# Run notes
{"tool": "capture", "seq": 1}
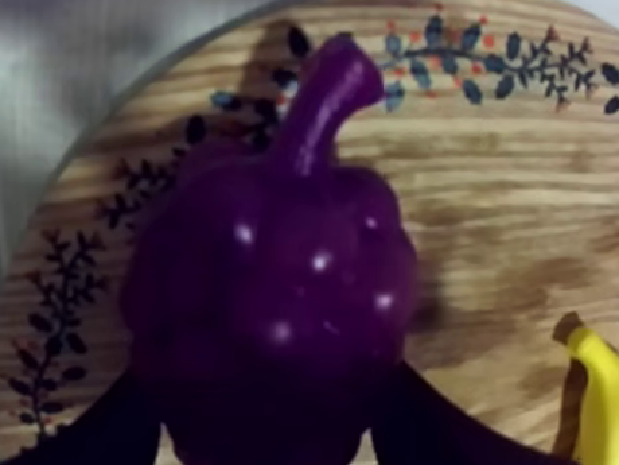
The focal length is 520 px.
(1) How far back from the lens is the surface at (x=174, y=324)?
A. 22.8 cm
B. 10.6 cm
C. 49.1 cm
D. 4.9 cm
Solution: B.
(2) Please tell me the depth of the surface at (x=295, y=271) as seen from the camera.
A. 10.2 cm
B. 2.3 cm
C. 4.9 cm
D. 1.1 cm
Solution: A.
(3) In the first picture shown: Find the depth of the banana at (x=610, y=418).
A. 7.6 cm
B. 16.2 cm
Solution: B.
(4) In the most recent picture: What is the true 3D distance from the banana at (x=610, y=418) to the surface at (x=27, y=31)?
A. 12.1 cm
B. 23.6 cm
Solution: B.
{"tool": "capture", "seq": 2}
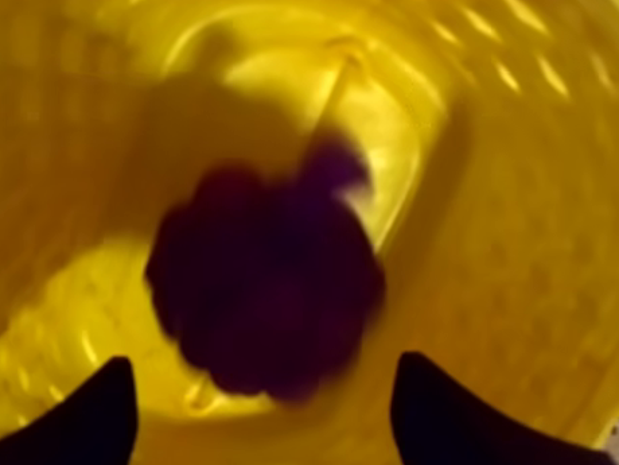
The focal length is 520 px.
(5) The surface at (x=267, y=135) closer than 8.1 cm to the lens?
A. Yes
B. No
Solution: B.
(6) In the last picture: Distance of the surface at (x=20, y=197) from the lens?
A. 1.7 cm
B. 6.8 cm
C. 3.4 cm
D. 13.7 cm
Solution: D.
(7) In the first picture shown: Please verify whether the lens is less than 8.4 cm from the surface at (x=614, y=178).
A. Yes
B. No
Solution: B.
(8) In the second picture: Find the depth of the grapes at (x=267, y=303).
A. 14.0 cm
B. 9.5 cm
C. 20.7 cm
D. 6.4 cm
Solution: C.
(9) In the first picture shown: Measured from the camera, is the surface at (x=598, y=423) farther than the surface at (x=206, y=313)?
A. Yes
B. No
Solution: A.
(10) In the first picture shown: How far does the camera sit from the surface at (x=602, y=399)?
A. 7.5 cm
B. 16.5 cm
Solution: B.
